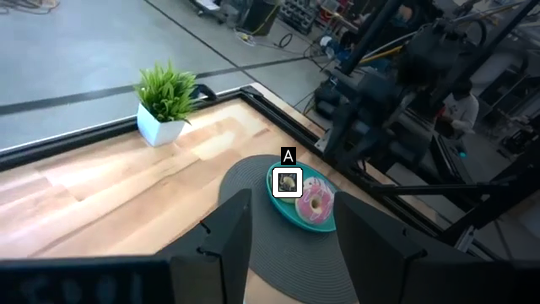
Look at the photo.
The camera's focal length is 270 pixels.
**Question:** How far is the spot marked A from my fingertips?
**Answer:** ~17.7 inches.

